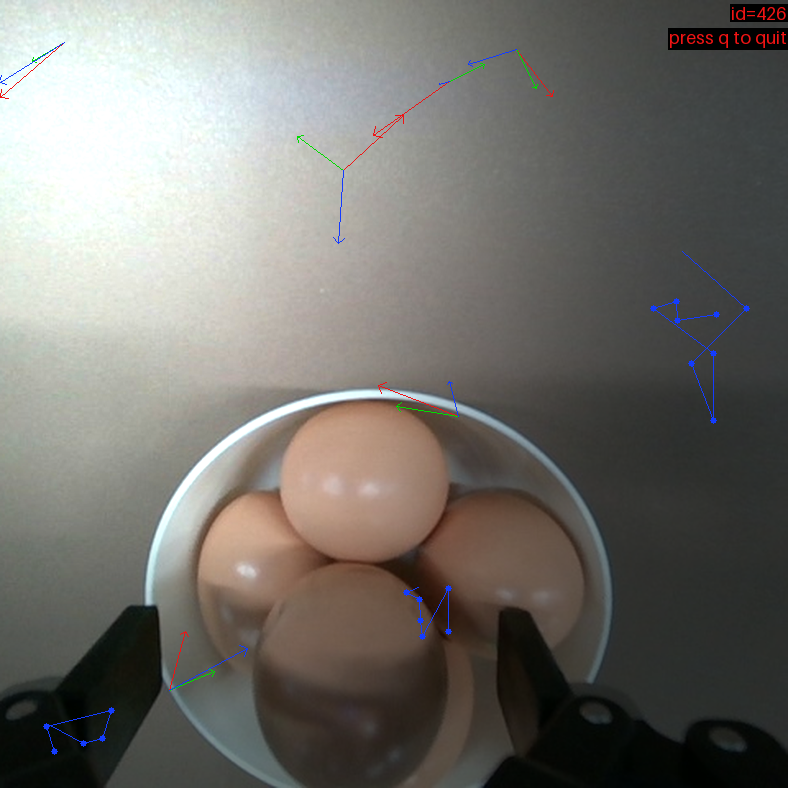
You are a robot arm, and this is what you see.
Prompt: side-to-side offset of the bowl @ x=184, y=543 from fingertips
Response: left: 4.1 centimeters

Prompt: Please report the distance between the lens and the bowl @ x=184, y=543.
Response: 17.3 centimeters

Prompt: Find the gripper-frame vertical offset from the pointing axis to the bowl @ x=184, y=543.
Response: up: 1.8 centimeters

